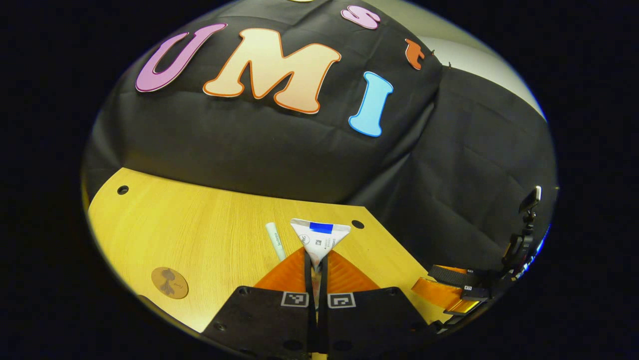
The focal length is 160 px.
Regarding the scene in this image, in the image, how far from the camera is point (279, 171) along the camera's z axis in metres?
0.532

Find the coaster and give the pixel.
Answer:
[169,283]

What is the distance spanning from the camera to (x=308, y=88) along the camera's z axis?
412 mm

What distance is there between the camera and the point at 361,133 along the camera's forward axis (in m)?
0.564

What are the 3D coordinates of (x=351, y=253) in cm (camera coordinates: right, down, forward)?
(10.1, 25.1, 44.8)

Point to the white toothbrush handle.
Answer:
(275, 241)

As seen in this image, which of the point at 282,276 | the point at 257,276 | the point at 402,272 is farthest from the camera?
the point at 402,272

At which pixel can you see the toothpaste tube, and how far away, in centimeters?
(320, 238), 13.1 centimeters

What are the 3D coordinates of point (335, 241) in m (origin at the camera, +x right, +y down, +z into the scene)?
(0.014, 0.058, 0.129)

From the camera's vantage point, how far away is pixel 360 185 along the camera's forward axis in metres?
0.709

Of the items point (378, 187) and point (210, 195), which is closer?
point (210, 195)

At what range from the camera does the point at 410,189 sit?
29.59 inches

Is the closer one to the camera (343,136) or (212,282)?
(212,282)

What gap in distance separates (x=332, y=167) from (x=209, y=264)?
52.3cm

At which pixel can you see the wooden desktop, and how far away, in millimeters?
[189,225], 278 millimeters

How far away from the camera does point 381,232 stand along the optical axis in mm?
631

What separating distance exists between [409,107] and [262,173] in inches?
27.92

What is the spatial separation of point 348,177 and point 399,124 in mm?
362

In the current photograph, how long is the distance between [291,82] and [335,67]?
16.4 cm

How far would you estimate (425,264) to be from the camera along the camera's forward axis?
0.645 meters

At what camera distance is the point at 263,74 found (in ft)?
1.100
